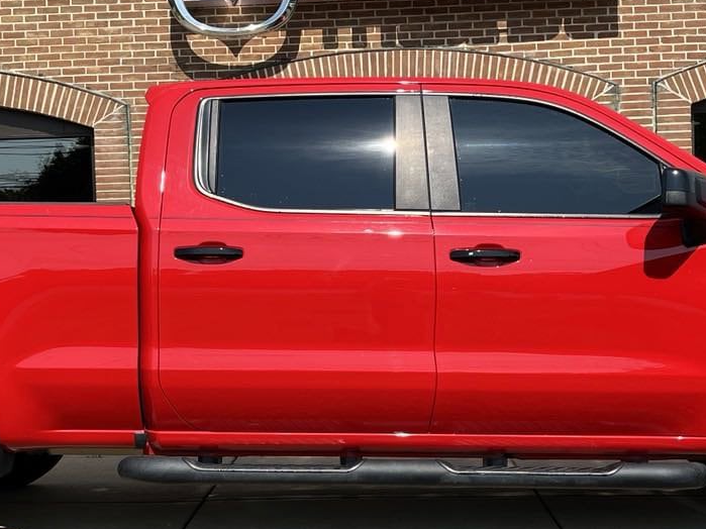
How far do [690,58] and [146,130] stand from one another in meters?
7.09

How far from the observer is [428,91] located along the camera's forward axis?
188 inches

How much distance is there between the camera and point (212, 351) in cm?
451

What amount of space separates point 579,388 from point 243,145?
1.78 metres

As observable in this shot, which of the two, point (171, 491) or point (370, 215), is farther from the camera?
point (171, 491)

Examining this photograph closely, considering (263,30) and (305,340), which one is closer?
(305,340)

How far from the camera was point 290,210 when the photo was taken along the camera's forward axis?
461 cm

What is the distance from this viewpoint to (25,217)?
458cm

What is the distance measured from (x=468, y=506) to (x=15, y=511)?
97.7 inches

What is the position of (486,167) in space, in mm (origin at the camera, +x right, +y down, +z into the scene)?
(572, -416, 4710)

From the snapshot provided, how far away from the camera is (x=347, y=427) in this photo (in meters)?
4.58

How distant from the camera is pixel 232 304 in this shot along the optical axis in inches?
177

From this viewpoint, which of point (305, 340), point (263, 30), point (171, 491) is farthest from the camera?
point (263, 30)

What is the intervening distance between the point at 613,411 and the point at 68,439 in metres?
2.34

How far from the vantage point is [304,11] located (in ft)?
34.5

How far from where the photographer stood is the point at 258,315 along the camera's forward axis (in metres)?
4.51

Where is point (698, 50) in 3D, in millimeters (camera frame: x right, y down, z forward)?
(3262, -2008, 10469)

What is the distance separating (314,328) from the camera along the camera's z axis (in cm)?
451

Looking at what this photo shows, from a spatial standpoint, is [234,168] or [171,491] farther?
[171,491]

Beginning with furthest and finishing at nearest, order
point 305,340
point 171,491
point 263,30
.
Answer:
point 263,30, point 171,491, point 305,340

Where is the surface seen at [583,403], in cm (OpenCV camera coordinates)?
(97, 59, 456)

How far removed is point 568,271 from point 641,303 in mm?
337

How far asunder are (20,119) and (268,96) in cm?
654
